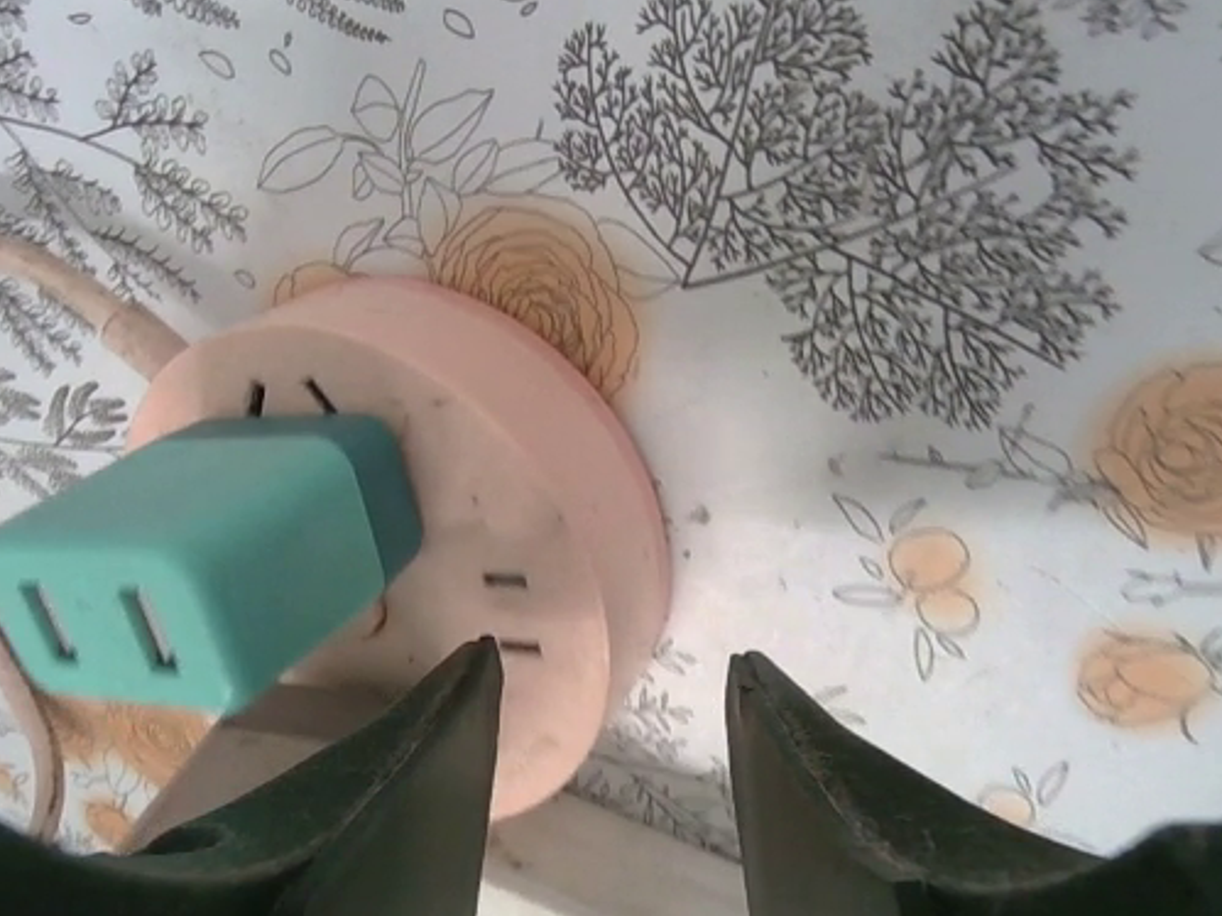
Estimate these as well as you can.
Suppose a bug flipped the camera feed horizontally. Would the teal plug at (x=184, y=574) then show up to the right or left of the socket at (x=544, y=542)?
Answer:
right
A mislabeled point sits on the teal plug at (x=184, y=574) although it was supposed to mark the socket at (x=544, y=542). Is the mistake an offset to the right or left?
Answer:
left
